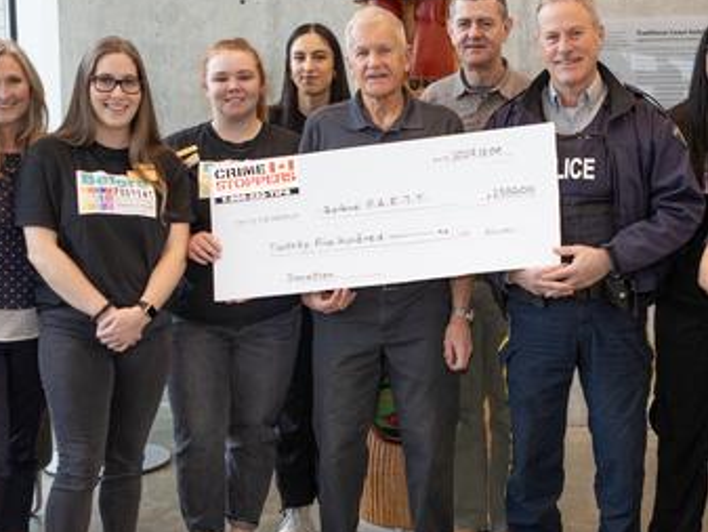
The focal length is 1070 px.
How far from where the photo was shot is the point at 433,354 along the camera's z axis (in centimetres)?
281

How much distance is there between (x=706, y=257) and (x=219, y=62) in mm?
1366

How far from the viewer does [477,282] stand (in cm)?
333

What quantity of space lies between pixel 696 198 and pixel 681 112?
318 mm

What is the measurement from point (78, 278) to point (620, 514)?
1516mm

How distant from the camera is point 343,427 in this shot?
2.87 metres

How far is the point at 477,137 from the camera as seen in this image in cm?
276

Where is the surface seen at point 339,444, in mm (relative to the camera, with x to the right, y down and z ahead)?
(-38, 477, 2876)

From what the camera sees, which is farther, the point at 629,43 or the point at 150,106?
the point at 629,43

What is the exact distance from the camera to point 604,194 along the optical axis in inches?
106

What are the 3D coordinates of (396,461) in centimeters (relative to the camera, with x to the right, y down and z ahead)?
(14, 64, 349)

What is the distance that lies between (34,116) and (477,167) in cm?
120

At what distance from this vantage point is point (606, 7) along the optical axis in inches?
186

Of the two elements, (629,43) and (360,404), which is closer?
(360,404)

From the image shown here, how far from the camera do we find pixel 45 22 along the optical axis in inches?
215

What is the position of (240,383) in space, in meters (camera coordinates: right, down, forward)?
(-0.32, 0.33, 3.06)

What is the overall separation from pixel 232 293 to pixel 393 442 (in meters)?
0.89

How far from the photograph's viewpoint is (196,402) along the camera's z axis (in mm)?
3008

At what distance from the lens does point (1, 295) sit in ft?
9.25

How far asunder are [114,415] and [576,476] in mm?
2075

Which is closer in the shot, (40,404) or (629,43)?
(40,404)
